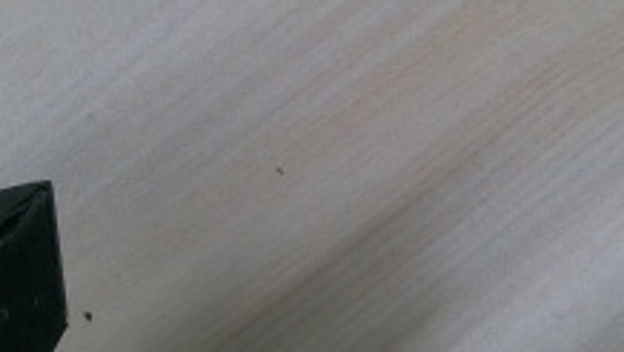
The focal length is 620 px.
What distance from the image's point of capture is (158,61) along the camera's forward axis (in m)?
0.144

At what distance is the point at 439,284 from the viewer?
0.142 metres

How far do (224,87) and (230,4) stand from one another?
0.81 inches

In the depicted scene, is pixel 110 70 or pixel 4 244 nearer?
pixel 4 244

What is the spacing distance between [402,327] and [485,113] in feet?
0.179

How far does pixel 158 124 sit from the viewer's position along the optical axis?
142mm

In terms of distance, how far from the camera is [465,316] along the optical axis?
142mm

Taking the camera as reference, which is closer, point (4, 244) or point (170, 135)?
point (4, 244)

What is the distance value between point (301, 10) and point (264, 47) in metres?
0.013

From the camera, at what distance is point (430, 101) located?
14.9 centimetres

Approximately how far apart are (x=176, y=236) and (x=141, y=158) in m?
0.019

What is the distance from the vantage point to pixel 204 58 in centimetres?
14.5

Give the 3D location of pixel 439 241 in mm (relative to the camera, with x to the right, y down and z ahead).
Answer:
(29, 15, 144)

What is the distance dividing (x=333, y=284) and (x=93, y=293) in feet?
0.173

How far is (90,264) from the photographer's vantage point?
0.135m

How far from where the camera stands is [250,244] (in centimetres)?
13.9

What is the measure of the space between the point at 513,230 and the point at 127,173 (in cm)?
9.0

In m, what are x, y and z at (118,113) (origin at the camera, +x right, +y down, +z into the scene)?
(-0.044, -0.014, 0.141)

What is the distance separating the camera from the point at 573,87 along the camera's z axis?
0.153 metres

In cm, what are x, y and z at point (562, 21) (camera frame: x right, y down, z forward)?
(6.3, -3.9, 15.6)
